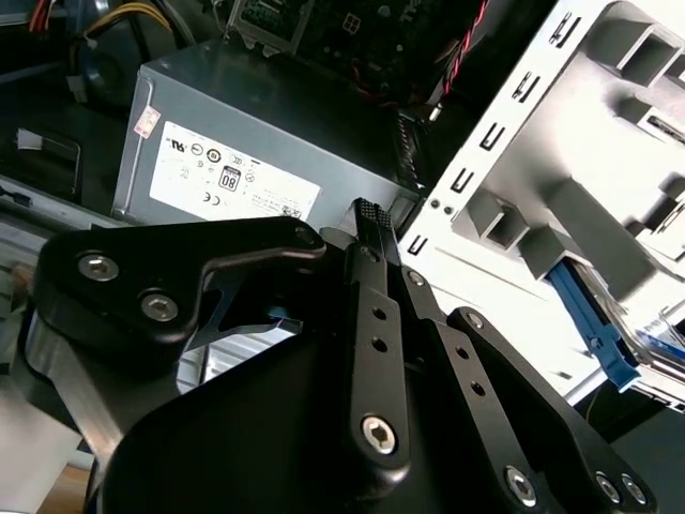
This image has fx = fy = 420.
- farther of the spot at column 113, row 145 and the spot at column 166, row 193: the spot at column 113, row 145
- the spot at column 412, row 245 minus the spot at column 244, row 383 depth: 13.5 cm
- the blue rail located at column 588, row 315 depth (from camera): 31.3 cm
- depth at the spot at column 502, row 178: 36.3 cm
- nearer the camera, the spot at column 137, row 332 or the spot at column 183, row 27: the spot at column 137, row 332
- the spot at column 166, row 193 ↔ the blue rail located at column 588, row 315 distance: 30.0 cm
